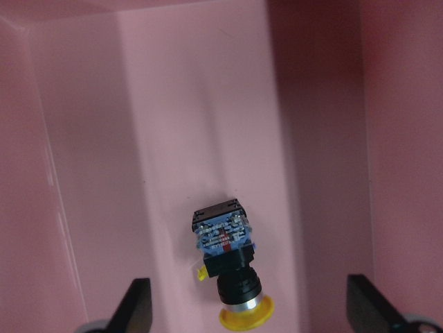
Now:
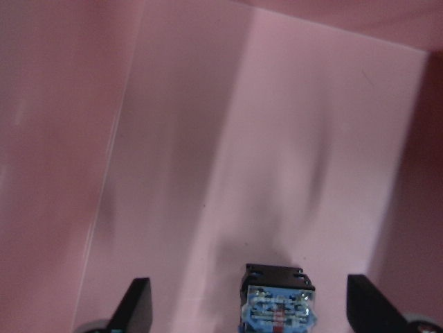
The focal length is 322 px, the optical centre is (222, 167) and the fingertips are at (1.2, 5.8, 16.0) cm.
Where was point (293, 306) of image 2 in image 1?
[230, 226]
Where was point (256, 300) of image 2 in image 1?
[202, 232]
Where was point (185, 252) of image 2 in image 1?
[145, 221]
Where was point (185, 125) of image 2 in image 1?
[103, 127]
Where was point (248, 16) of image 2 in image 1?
[113, 21]
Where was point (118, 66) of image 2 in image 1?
[29, 102]
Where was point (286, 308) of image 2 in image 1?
[225, 229]
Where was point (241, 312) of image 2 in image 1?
[196, 246]
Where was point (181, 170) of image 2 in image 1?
[115, 162]
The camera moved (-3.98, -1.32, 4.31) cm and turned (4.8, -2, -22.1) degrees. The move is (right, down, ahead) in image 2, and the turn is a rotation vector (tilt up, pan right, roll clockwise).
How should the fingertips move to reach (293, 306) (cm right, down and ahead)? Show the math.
Same point in image 1: (230, 226)
Lens distortion: small
Without the rotation = (230, 226) rotated by (-4.8, 2, 22.1) degrees = (213, 255)
Shift in x = 213 - 293 = -80 px
Pixels from centre = 213 - 222 = -9 px
Depth = (focal length · move right - pixels from centre · move ahead) / shift = (322 · (-3.98) - (-9) · 4.31) / (-80) = (-1281.56 - (-38.79)) / (-80) = -1242.77 / (-80) = 15.5 cm
Right of the camera = (x - centre x) · depth / focal length = (293 - 222) · 15.5 / 322 = 3.4 cm
Down from the camera = (y - centre y) · depth / focal length = (306 - 167) · 15.5 / 322 = 6.7 cm
Offset = (right, down, depth) - fingertips = (3.4, 6.7, 15.5) - (1.2, 5.8, 16.0) = (2.2, 0.9, -0.5) cm
If I closed now, would that point be between the fingertips? maybe
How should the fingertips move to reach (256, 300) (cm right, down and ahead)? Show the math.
Same point in image 1: (202, 232)
Lens distortion: small
Without the rotation = (202, 232) rotated by (-4.8, 2, 22.1) degrees = (184, 249)
Shift in x = 184 - 256 = -72 px
Pixels from centre = 184 - 222 = -38 px
Depth = (focal length · move right - pixels from centre · move ahead) / shift = (322 · (-3.98) - (-38) · 4.31) / (-72) = (-1281.56 - (-163.78)) / (-72) = -1117.78 / (-72) = 15.5 cm
Right of the camera = (x - centre x) · depth / focal length = (256 - 222) · 15.5 / 322 = 1.6 cm
Down from the camera = (y - centre y) · depth / focal length = (300 - 167) · 15.5 / 322 = 6.4 cm
Offset = (right, down, depth) - fingertips = (1.6, 6.4, 15.5) - (1.2, 5.8, 16.0) = (0.4, 0.6, -0.5) cm
If I closed now, would that point be between the fingertips? yes
